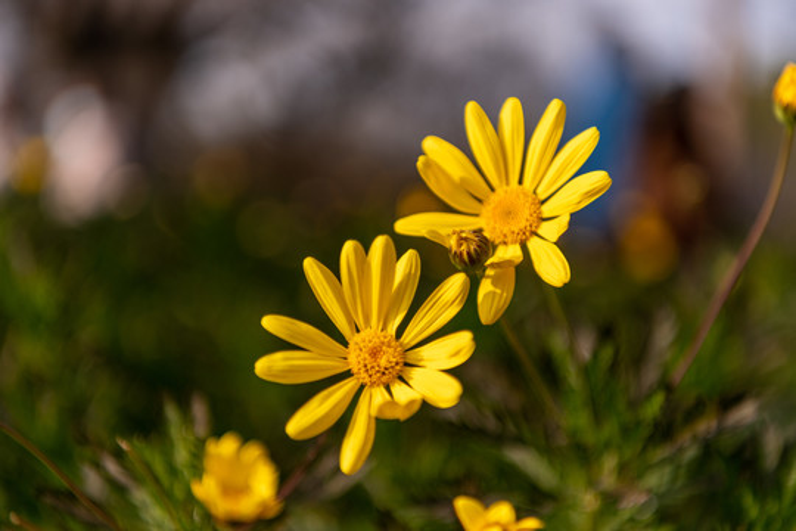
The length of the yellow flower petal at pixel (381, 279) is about 0.8 inches.
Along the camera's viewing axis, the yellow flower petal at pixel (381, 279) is 8.2 inches out.
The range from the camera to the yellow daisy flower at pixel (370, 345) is 8.2 inches.
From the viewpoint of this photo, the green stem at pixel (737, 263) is 9.1 inches away.
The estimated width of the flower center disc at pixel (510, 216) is 0.5 inches.
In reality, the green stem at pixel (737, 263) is 0.1 inches wide.
